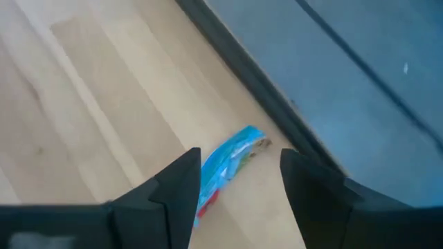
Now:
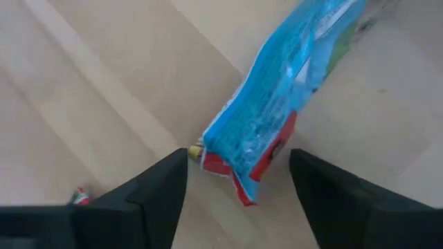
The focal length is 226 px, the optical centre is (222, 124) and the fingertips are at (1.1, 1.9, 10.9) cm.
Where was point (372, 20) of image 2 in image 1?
[255, 153]
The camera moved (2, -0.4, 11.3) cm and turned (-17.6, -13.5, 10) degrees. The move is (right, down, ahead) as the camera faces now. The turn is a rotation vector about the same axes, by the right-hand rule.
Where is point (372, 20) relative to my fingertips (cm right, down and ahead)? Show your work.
Same point in image 1: (255, 153)
Lens distortion: small
With the camera's turn undone = (255, 153) rotated by (17.6, 13.5, -10) degrees = (312, 71)
Shift in x = 312 - 372 = -60 px
Pixels from centre = 312 - 222 = 90 px
Depth = (focal length · move right - pixels from centre · move ahead) / shift = (226 · 2 - 90 · 11.3) / (-60) = (452 - 1017) / (-60) = -565 / (-60) = 9.4 cm
Right of the camera = (x - centre x) · depth / focal length = (372 - 222) · 9.4 / 226 = 6.2 cm
Down from the camera = (y - centre y) · depth / focal length = (20 - 124) · 9.4 / 226 = -4.3 cm
Offset = (right, down, depth) - fingertips = (6.2, -4.3, 9.4) - (1.1, 1.9, 10.9) = (5.1, -6.2, -1.5) cm
Between the fingers? no
